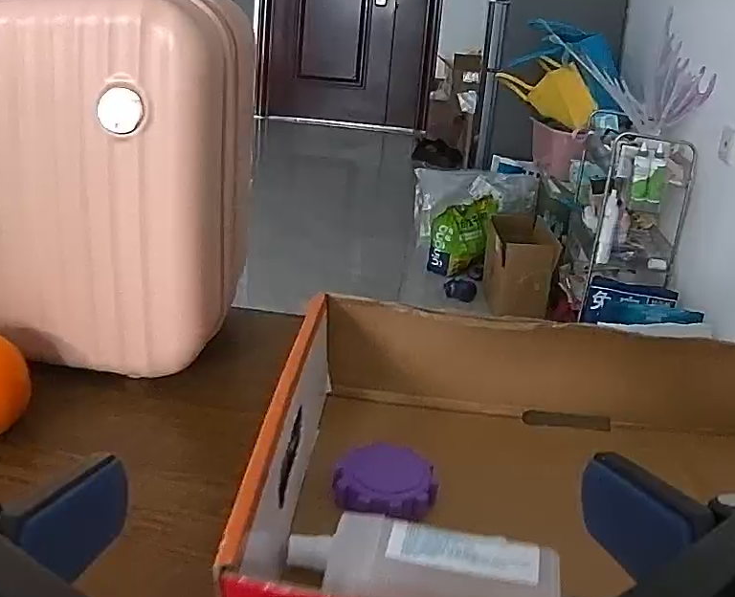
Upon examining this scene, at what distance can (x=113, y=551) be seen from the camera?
1.003ft

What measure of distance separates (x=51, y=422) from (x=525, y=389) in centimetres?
28.6

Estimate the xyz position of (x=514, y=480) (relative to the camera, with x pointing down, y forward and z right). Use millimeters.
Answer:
(101, 383, 81)

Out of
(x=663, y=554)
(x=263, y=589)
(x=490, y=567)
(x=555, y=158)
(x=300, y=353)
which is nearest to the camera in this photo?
(x=663, y=554)

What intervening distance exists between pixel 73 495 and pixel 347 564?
0.14 metres

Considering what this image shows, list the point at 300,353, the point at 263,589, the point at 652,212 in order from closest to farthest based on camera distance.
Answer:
the point at 263,589, the point at 300,353, the point at 652,212

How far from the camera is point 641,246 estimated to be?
1.92 m

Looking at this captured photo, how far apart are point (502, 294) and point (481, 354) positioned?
1.81 m

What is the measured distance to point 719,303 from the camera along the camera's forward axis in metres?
1.61

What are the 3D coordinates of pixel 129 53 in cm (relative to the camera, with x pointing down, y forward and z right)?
(-12.4, 33.4, -12.0)

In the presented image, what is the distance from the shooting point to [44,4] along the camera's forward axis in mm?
328

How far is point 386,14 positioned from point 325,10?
1.279 feet

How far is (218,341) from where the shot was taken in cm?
48.9

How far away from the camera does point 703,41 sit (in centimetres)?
181.5

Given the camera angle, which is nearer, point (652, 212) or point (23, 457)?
point (23, 457)

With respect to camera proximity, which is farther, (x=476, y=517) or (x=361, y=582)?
(x=476, y=517)

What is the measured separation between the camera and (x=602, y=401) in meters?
0.43

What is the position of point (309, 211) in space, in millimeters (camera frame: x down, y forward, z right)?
(-378, 3115, -253)

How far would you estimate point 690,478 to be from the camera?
0.39 m

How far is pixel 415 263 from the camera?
104.47 inches

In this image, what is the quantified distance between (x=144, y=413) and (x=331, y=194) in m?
3.01

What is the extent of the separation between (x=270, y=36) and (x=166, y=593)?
4.58 m
